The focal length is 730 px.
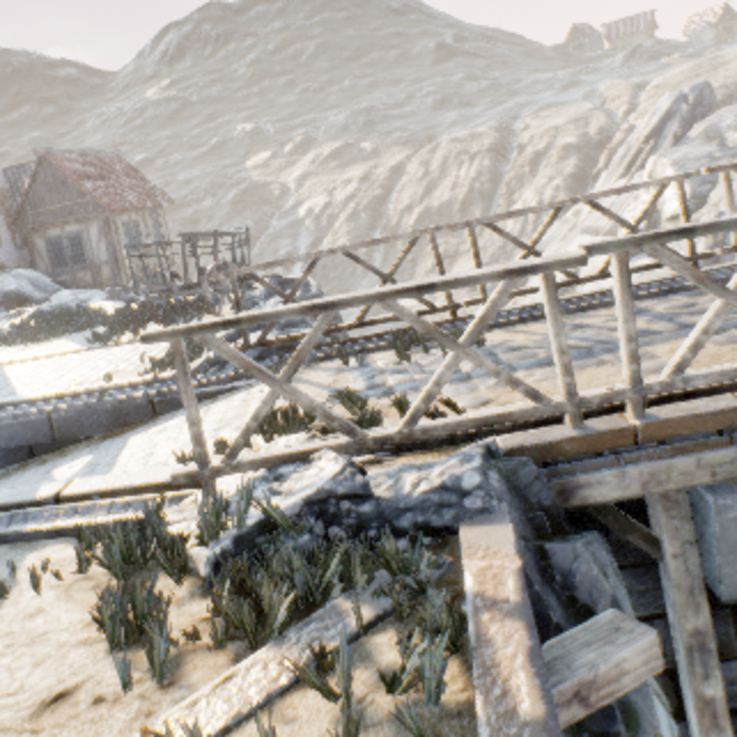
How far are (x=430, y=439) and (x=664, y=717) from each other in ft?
8.57

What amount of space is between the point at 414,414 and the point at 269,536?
1.34m

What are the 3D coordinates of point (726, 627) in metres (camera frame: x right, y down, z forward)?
(2.36, 1.68, 5.85)

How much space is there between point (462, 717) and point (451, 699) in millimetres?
110

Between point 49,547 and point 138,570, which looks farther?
point 49,547

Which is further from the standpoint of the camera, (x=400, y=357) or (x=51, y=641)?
(x=400, y=357)

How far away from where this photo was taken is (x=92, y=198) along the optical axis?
90.1ft

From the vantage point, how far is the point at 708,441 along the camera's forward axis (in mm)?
5335

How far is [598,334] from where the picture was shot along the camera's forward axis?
7834 millimetres

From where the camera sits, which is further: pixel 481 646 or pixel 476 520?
pixel 476 520

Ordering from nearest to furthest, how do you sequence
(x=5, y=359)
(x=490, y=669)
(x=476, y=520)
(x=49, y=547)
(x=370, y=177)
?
(x=490, y=669)
(x=476, y=520)
(x=49, y=547)
(x=5, y=359)
(x=370, y=177)

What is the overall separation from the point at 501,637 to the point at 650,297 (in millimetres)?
6318

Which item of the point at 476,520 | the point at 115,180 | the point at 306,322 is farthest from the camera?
the point at 115,180

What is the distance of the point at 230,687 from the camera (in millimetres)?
3441

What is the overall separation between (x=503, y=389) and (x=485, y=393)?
166 millimetres

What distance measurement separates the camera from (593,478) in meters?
5.29

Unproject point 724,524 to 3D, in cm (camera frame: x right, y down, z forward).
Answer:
(220, 92, 535)

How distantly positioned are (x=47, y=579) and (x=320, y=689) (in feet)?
7.70

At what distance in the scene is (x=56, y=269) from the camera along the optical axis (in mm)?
28521

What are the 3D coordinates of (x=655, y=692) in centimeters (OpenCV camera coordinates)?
(199, 225, 620)

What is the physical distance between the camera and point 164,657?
3613mm

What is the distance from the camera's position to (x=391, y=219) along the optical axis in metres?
58.2

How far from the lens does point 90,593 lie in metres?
4.51
